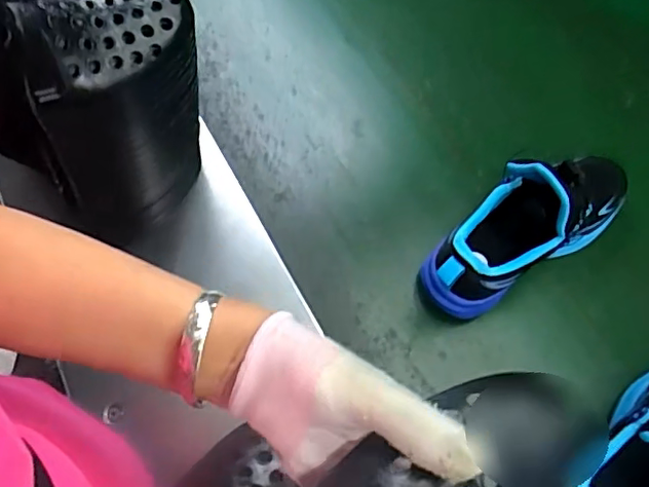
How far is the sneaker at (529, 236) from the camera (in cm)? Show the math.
Opposite edges: (444, 317), (605, 157)
True size parallel to the image plane: about 22.2 cm
Size in the image = sqrt((605 - 444)^2 + (317 - 157)^2) = 227 px
Focal length: about 590 px
Depth = focal length * true size / size in the image = 590 * 22.2 / 227 = 57.7 cm
